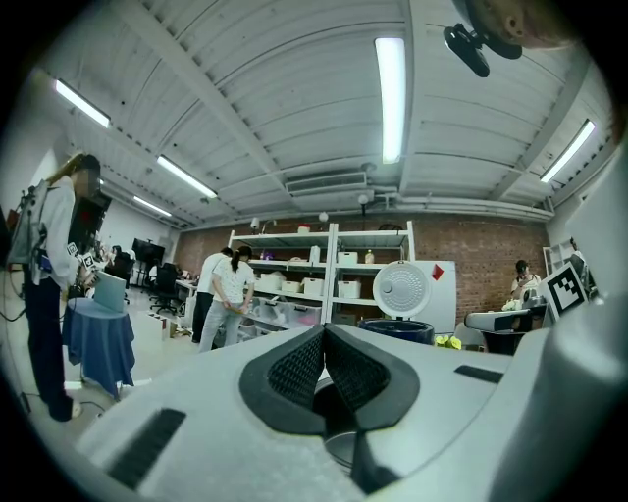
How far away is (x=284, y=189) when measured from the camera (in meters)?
2.37

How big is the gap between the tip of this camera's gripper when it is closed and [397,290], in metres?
0.65

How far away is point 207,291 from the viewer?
5.467 feet

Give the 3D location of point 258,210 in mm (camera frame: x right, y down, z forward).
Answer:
(-1449, -986, 3357)

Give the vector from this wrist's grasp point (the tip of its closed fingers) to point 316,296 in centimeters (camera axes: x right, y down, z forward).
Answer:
(-3.8, 50.6, 166.9)

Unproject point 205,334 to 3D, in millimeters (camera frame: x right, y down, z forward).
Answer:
(-1237, 916, 1263)

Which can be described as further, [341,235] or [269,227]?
[269,227]

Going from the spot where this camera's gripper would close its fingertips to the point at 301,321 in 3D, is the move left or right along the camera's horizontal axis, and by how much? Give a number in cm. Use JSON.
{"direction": "left", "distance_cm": 21.5}

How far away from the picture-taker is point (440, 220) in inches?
83.29

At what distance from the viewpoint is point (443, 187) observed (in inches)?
79.04

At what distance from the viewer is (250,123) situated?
1372 mm

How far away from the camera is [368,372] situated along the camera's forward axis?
0.236 feet

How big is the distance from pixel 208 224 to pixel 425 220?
215.09 inches

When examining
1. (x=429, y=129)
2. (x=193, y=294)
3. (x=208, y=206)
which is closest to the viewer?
(x=429, y=129)

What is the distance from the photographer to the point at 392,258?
217.1cm

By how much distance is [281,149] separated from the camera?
5.868 feet

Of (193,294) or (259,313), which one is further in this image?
(193,294)

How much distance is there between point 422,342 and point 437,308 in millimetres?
1454

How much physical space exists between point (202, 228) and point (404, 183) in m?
5.38

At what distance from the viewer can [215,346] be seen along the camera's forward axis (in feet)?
5.41

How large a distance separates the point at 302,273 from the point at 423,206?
2.28m

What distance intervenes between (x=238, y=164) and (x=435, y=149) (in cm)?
286.3

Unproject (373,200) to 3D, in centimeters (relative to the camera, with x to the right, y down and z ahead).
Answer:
(85.1, -79.6, 218.3)

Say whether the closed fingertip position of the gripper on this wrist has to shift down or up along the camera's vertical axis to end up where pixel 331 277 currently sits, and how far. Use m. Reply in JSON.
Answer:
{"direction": "down", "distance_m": 0.272}

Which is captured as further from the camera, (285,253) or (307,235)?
(285,253)

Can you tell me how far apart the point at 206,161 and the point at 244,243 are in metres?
1.64

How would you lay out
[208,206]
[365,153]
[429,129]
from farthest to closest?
[208,206], [365,153], [429,129]
